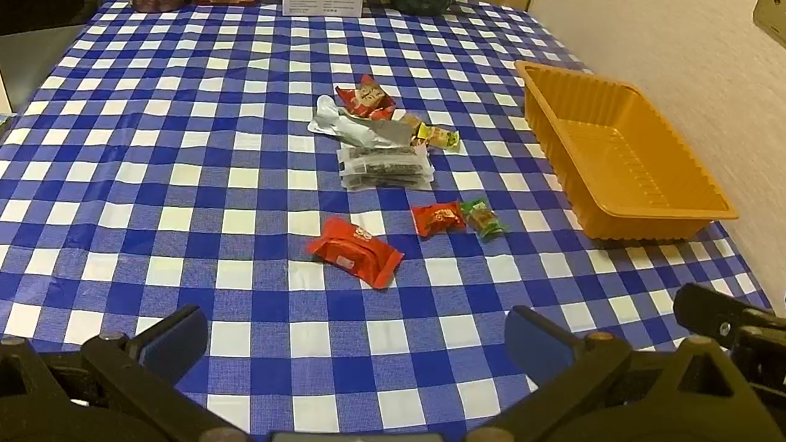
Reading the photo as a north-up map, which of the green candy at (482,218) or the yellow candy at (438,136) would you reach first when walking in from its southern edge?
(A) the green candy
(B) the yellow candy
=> A
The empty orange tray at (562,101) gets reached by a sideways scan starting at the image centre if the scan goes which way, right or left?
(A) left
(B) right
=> B
